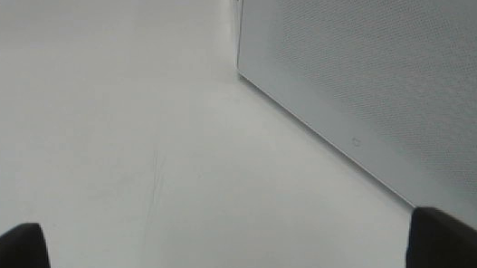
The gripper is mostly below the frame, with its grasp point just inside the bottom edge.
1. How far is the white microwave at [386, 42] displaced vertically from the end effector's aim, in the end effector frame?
up 0.016 metres
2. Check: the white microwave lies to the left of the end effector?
no
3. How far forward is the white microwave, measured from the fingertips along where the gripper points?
0.263 metres
